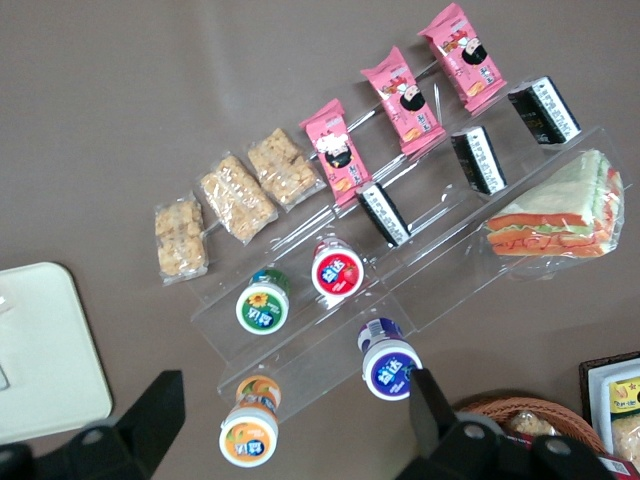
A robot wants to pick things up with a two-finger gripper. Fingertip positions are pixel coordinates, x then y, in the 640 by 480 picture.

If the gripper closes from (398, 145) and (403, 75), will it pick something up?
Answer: No

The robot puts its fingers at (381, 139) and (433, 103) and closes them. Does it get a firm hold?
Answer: Yes

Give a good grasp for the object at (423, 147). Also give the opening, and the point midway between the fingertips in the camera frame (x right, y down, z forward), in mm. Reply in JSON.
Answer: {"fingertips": [[377, 125], [425, 95]], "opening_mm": 74, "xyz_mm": [101, -171, 507]}

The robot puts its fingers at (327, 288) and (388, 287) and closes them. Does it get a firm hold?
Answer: No

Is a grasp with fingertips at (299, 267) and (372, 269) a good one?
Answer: Yes

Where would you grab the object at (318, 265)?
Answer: [[304, 274], [368, 260]]

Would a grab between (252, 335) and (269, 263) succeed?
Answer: Yes

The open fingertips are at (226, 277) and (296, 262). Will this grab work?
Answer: No

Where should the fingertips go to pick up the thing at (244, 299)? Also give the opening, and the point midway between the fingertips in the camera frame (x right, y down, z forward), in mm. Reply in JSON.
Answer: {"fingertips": [[235, 288], [296, 313]], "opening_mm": 75, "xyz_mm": [-67, 69, 441]}

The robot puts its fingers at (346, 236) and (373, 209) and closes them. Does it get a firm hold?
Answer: No

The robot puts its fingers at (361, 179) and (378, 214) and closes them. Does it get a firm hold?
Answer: No

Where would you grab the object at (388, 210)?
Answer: [[362, 225], [399, 199]]

